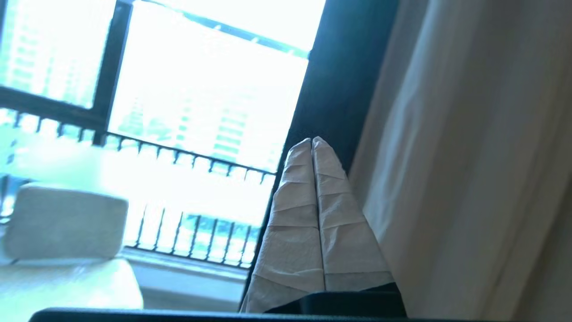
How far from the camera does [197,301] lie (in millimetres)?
1665

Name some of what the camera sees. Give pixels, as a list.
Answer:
- curtain fabric (460, 156)

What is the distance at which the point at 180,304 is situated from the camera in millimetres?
1629
